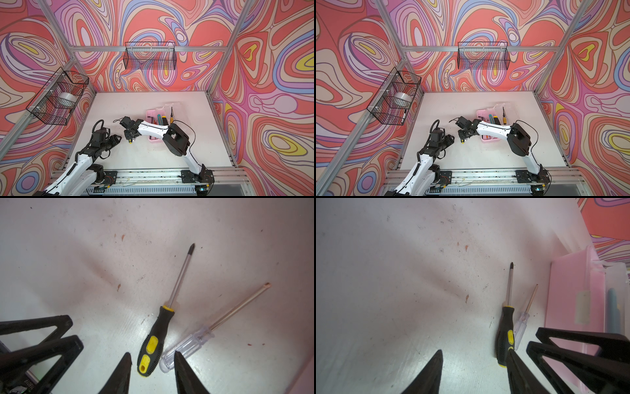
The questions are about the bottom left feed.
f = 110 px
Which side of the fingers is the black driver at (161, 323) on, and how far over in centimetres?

right by 1.4

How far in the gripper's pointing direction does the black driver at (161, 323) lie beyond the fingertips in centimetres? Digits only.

3.9

